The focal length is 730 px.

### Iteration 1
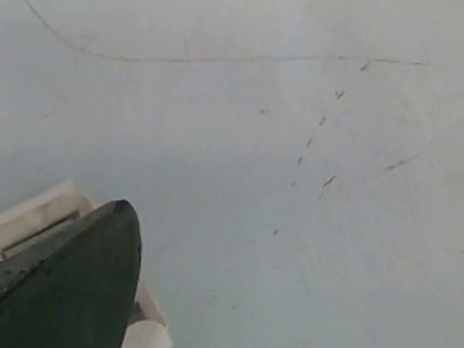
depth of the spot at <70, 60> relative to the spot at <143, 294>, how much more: The range offset of the spot at <70, 60> beyond the spot at <143, 294> is 5.2 centimetres.
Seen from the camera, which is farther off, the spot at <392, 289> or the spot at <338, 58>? As for the spot at <392, 289> and the spot at <338, 58>, the farther away is the spot at <338, 58>.
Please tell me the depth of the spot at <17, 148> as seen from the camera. The distance from the camera to the spot at <17, 148> comes out to 27.4 centimetres.

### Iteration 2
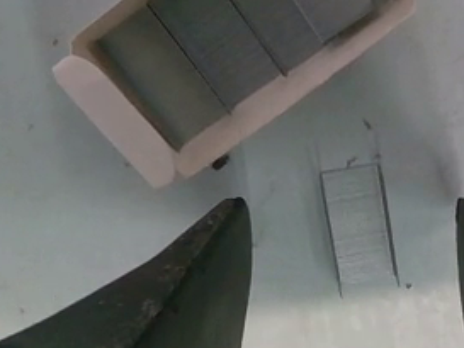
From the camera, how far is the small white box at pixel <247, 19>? Looking through the camera, the small white box at pixel <247, 19> is about 13.7 centimetres away.
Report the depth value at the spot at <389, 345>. Relative to the camera, the spot at <389, 345> sits at a depth of 16.3 centimetres.

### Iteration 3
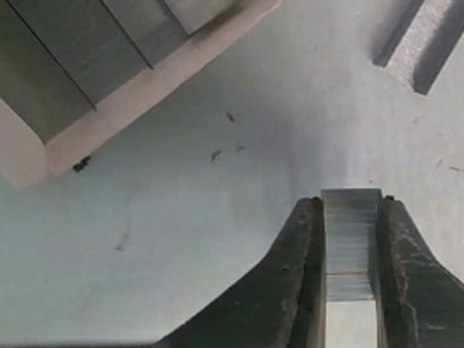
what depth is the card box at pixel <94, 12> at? The estimated depth of the card box at pixel <94, 12> from the camera is 13.6 centimetres.

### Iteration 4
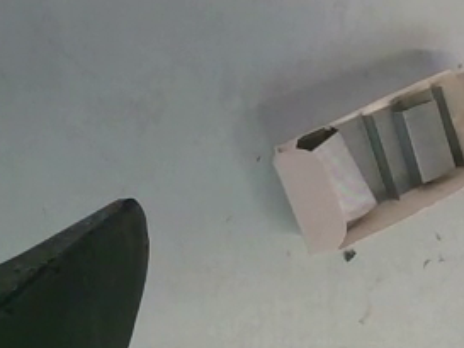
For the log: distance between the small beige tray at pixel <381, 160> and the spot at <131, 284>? The distance from the small beige tray at pixel <381, 160> to the spot at <131, 284> is 9.0 centimetres.
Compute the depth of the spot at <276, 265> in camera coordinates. The spot at <276, 265> has a depth from the camera of 20.2 centimetres.
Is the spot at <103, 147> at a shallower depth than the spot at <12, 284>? No
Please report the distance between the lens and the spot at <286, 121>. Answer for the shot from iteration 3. The z-distance from the camera to the spot at <286, 121> is 15.8 centimetres.
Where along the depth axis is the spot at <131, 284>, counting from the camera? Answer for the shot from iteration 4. The spot at <131, 284> has a depth from the camera of 14.6 centimetres.
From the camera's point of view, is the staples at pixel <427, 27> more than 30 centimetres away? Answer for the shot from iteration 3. No
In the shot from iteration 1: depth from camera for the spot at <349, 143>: The photo places the spot at <349, 143> at a depth of 28.3 centimetres.
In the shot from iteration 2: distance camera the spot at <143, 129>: The distance from the camera to the spot at <143, 129> is 13.2 centimetres.
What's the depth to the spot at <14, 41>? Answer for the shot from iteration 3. In camera coordinates, the spot at <14, 41> has a depth of 13.5 centimetres.
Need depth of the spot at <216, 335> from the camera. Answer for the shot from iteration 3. The range from the camera to the spot at <216, 335> is 8.3 centimetres.
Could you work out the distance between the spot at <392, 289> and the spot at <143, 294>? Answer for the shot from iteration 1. A string stretched from the spot at <392, 289> to the spot at <143, 294> would measure 8.5 centimetres.
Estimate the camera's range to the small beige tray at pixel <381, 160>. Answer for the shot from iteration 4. The depth of the small beige tray at pixel <381, 160> is 20.7 centimetres.
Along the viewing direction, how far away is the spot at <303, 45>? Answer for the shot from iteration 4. The scene depth at the spot at <303, 45> is 20.3 centimetres.
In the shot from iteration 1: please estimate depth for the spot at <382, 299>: The photo places the spot at <382, 299> at a depth of 25.4 centimetres.
